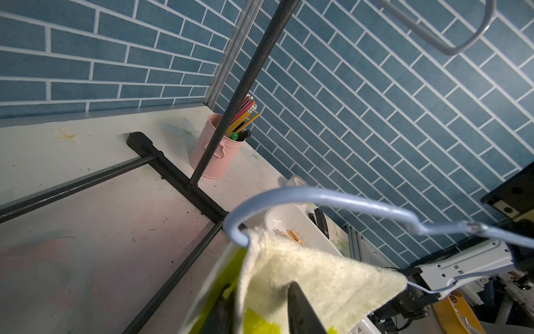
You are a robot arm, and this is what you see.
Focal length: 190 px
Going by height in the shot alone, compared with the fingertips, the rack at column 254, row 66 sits higher.
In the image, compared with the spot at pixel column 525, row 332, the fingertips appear higher.
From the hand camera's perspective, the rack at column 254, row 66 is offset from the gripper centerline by 10.1 cm up.
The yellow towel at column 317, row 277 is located 3.0 cm from the end effector's fingertips.
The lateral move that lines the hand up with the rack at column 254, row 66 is 0.9 cm left.
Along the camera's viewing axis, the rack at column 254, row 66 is 26.4 cm out.
